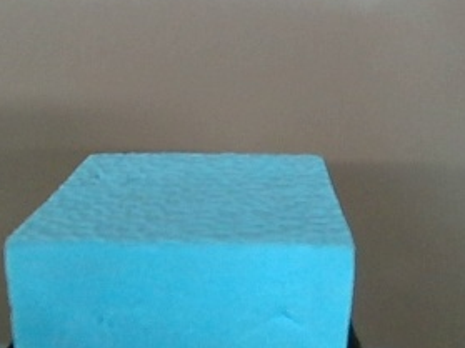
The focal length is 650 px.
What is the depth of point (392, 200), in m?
0.25
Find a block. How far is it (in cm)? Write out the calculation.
Pixel: (179, 282)
Edge pixels: (12, 317), (349, 317)
Size in the image = 349 - 12 = 337 px
Real size ≈ 5.7 cm
Distance from the camera = focal length * real size / size in the image = 650 * 5.7 / 337 = 11.0 cm
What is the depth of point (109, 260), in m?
0.10
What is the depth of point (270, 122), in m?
0.24
